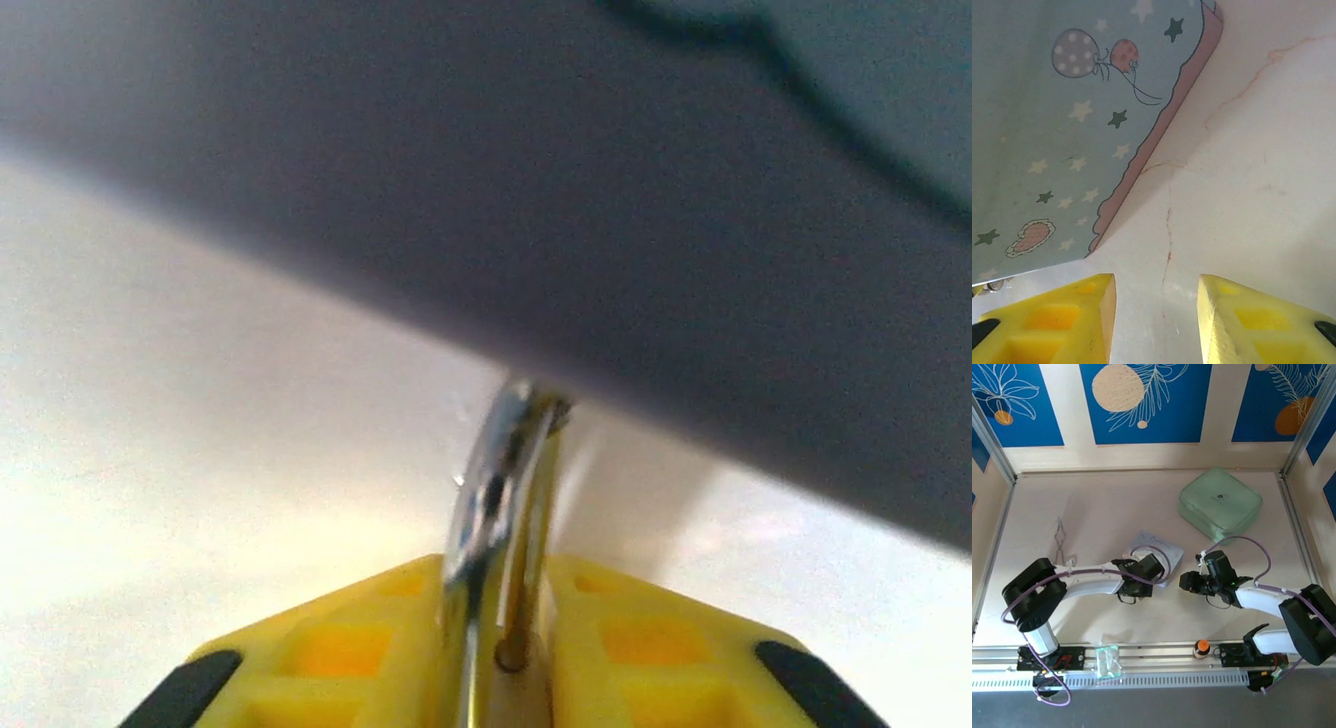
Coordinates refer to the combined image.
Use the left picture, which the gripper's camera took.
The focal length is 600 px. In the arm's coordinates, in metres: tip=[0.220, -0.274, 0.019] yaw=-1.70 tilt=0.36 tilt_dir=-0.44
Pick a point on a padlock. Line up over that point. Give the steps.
Padlock: pixel (508, 456)
Where the gripper would land: (497, 585)
Offset right in the picture ≈ 0.002 m
Offset up in the picture ≈ 0.020 m
Picture right, in the arm's axes = (cos(yaw), sin(yaw)) = (cos(-1.70), sin(-1.70)) = (-0.129, -0.992)
Picture up, in the arm's axes = (-sin(yaw), cos(yaw)) = (0.992, -0.129)
Move = offset right * picture right + offset up * picture up = 0.002 * (-0.129, -0.992) + 0.020 * (0.992, -0.129) = (0.020, -0.005) m
Goal = tip + move = (0.220, -0.274) + (0.020, -0.005) = (0.240, -0.279) m
Distance to move = sqrt(0.020^2 + (-0.005)^2) = 0.021 m
Lined up already (within 0.02 m)? 0.021 >= 0.02, so no
